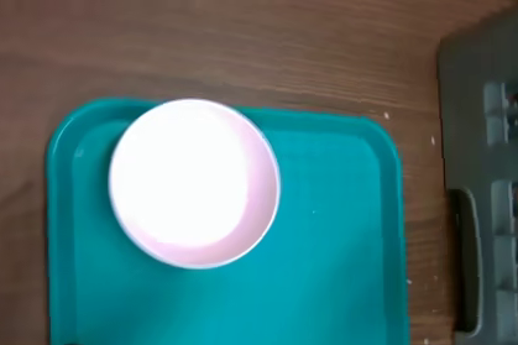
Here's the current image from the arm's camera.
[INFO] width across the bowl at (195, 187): 12.1 cm
